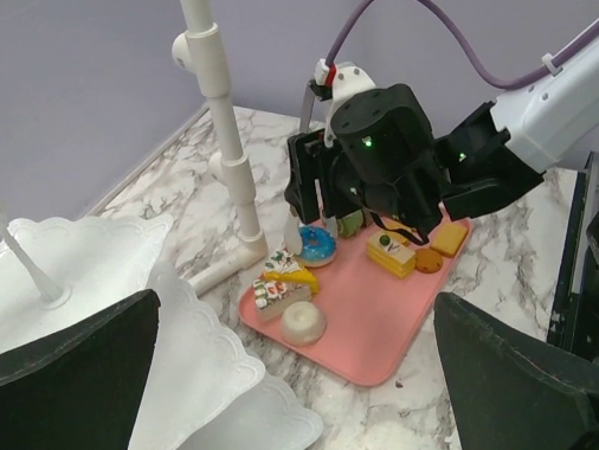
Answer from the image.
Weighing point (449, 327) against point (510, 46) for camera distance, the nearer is point (449, 327).
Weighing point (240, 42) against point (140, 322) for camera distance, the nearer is point (140, 322).
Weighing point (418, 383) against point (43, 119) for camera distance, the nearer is point (418, 383).
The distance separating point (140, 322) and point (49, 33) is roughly 69.8 centimeters.
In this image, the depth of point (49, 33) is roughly 68.1 centimeters.
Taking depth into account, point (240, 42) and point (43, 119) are 39.8 centimeters apart.
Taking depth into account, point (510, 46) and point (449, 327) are 68.8 centimeters apart.
